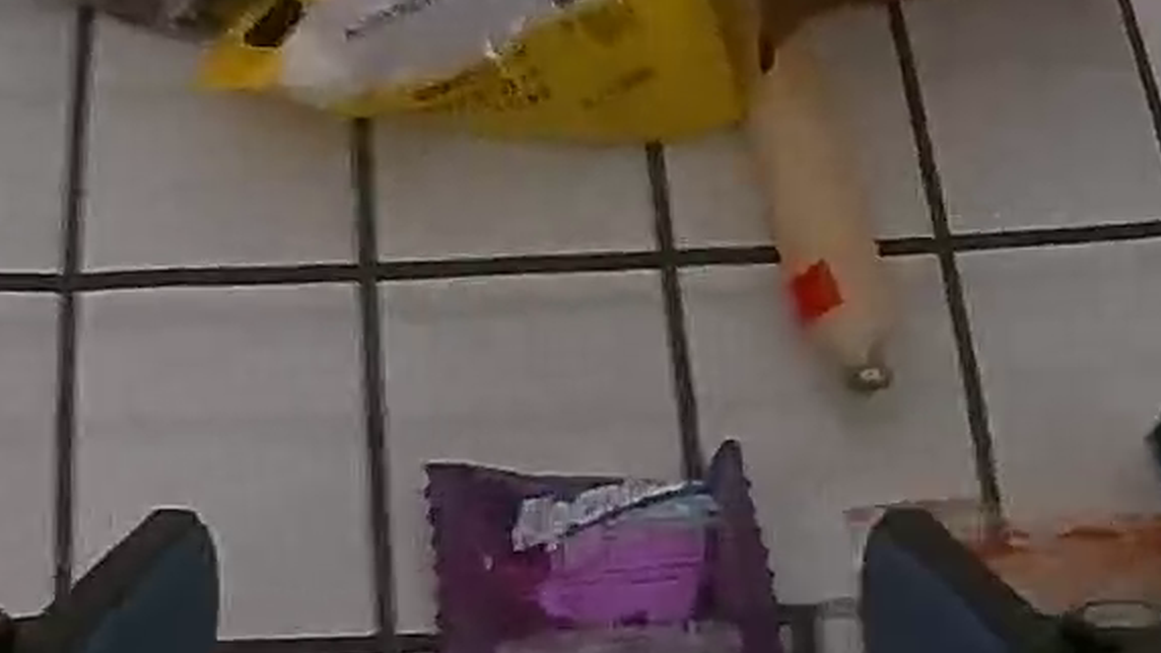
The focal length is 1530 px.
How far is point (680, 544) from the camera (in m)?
0.177
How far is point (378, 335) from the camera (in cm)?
18.7
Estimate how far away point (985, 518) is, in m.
0.183
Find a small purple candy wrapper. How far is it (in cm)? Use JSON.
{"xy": [540, 560], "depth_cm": 17.4}
